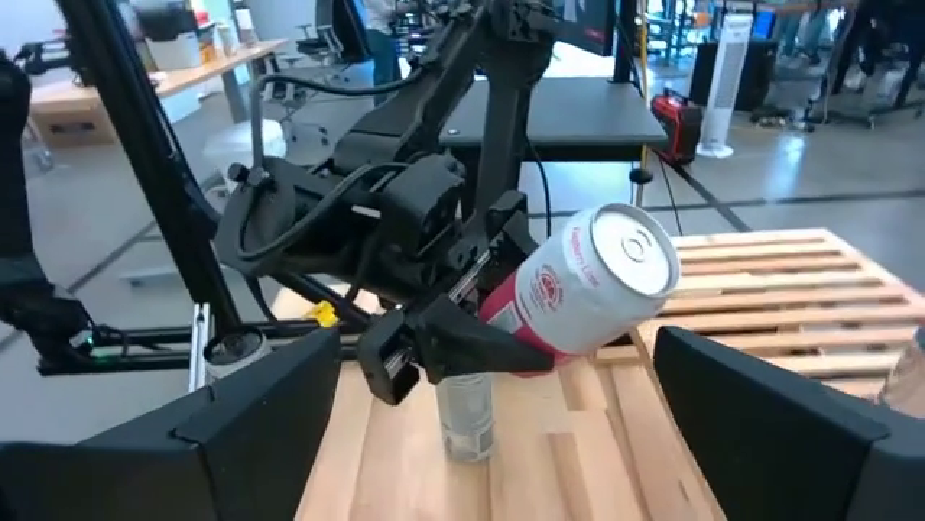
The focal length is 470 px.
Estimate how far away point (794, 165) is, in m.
3.092
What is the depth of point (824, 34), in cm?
407.7
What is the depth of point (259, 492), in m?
0.072
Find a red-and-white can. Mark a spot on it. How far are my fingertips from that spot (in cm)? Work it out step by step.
Where the fingertips would meet: at (505, 341), depth: about 10.9 cm
Red-and-white can: at (593, 284), depth: about 22.3 cm
Forward = object depth - fingertip depth = 22.3 - 10.9 = 11.4 cm
Right of the fingertips: about 5.3 cm
Down from the fingertips: about -0.8 cm
Distance = sqrt(forward^2 + right^2 + down^2) = sqrt(11.4^2 + 5.3^2 + (-0.8)^2) = 12.6 cm
